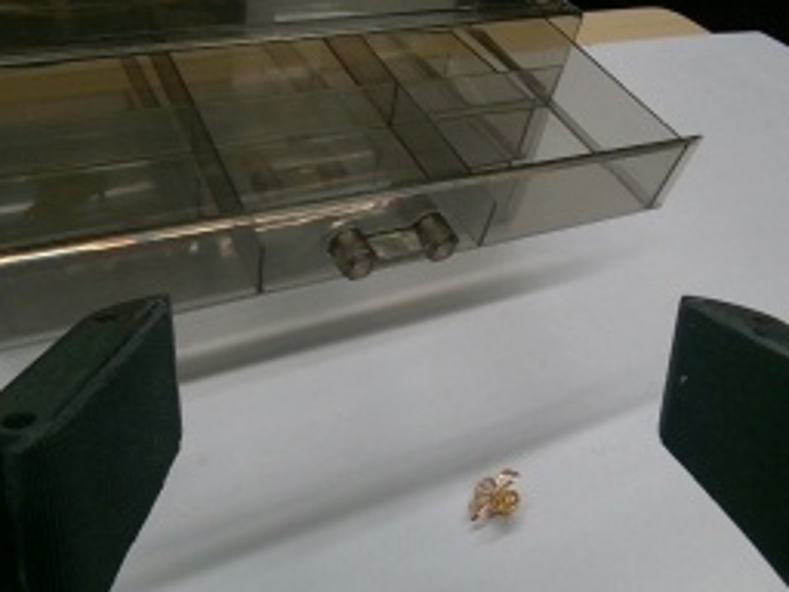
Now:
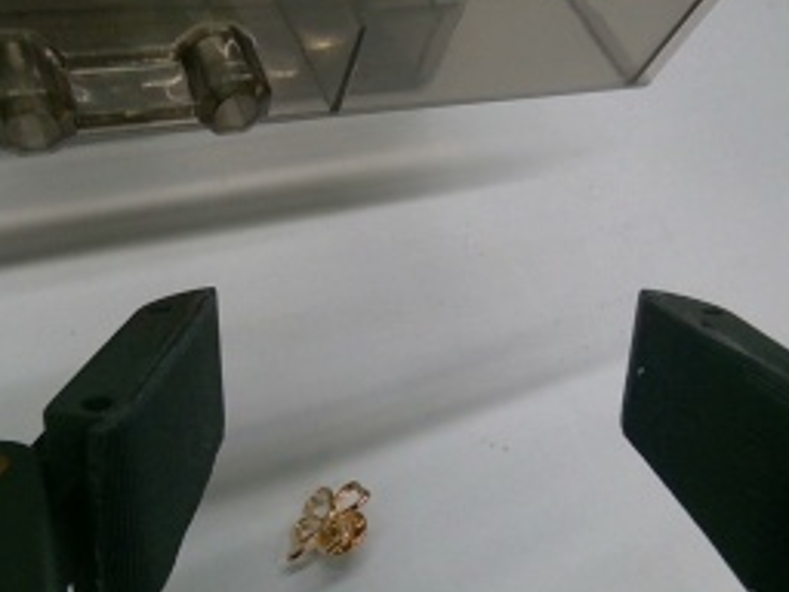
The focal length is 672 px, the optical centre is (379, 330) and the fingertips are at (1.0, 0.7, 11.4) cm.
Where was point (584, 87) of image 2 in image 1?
[618, 213]
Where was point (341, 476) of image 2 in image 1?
[498, 468]
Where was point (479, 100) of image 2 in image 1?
[556, 229]
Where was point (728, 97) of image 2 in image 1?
[741, 199]
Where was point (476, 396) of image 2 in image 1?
[578, 419]
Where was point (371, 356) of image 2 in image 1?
[504, 397]
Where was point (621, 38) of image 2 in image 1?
[640, 182]
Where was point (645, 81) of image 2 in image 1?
[658, 205]
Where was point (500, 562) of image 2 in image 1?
[612, 522]
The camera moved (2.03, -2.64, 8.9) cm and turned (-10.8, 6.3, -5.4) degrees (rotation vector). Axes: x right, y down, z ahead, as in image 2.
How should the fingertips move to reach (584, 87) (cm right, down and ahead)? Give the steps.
Same point in image 1: (618, 213)
Lens distortion: small
With the camera's turn undone = (618, 213) rotated by (10.8, -6.3, 5.4) degrees = (563, 103)
Shift in x = 563 - 584 = -21 px
Pixels from centre = 563 - 379 = 184 px
Depth = (focal length * move right - pixels from centre * move ahead) / shift = (672 * 2.03 - 184 * 8.9) / (-21) = (1364.16 - 1637.6) / (-21) = -273.44 / (-21) = 13.0 cm
Right of the camera = (x - centre x) * depth / focal length = (584 - 379) * 13.0 / 672 = 4.0 cm
Down from the camera = (y - centre y) * depth / focal length = (87 - 330) * 13.0 / 672 = -4.7 cm
Offset = (right, down, depth) - fingertips = (4.0, -4.7, 13.0) - (1.0, 0.7, 11.4) = (3.0, -5.4, 1.6) cm
Would the fingertips close on that exact spot? no
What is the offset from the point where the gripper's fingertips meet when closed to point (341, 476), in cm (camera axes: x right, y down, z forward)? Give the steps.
Same point in image 1: (498, 468)
Lens distortion: small
With the camera's turn undone = (498, 468) rotated by (10.8, -6.3, 5.4) degrees = (414, 345)
Shift in y = 345 - 476 = -131 px
Pixels from centre = 345 - 330 = 15 px
Depth = (focal length * move down - pixels from centre * move ahead) / shift = (672 * (-2.64) - 15 * 8.9) / (-131) = (-1774.08 - 133.5) / (-131) = -1907.58 / (-131) = 14.6 cm
Right of the camera = (x - centre x) * depth / focal length = (341 - 379) * 14.6 / 672 = -0.8 cm
Down from the camera = (y - centre y) * depth / focal length = (476 - 330) * 14.6 / 672 = 3.2 cm
Offset = (right, down, depth) - fingertips = (-0.8, 3.2, 14.6) - (1.0, 0.7, 11.4) = (-1.8, 2.5, 3.2) cm
Would the fingertips close on that exact spot? no
